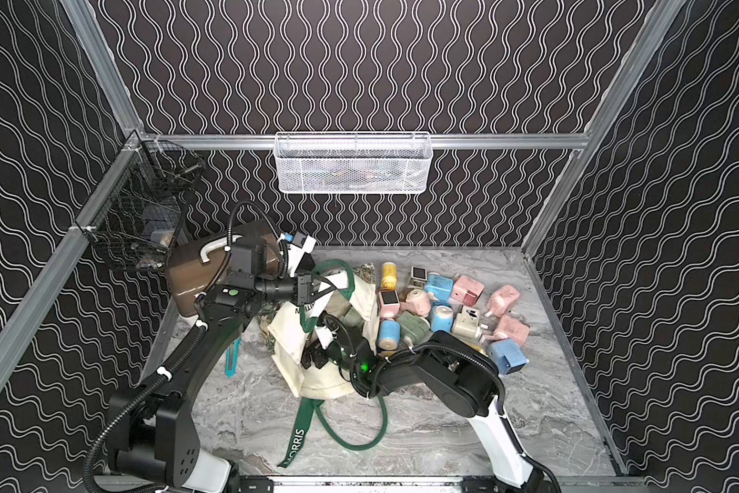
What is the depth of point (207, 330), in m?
0.534
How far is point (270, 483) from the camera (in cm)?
78.0
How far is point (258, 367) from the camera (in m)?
0.954
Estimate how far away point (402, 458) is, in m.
0.814
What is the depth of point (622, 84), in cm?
82.4
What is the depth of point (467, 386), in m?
0.563
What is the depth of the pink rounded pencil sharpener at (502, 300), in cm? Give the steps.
Edge pixels: (489, 313), (515, 286)
Actual span ≈ 10.4 cm
Span in pixels = √((515 - 489)² + (313 - 286)²) = 37 px
Focal length ≈ 360 px
Depth = focal length · actual span / span in pixels = 360 · 10.4 / 37 = 101.2 cm
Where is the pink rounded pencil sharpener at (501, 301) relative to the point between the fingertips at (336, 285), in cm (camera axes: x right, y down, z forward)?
46.2, 4.4, 24.5
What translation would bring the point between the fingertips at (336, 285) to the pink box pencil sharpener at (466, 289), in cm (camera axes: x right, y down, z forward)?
38.1, 1.1, 29.5
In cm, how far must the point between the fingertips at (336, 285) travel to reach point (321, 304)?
5.1
